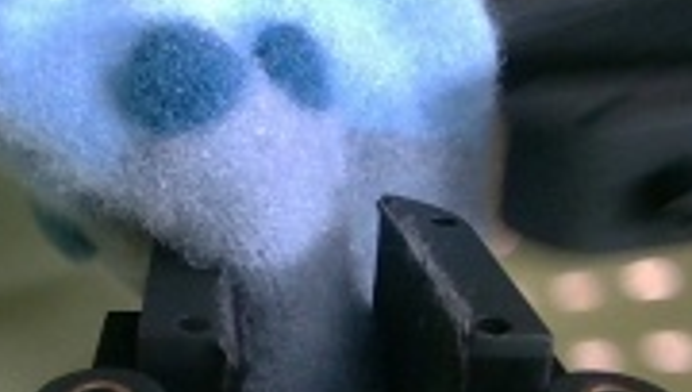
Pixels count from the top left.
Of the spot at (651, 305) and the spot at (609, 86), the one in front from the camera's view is the spot at (609, 86).
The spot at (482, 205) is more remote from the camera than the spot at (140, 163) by 2.5 cm.
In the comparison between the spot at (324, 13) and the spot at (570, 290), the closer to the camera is the spot at (324, 13).
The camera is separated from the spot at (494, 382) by 7.2 cm.
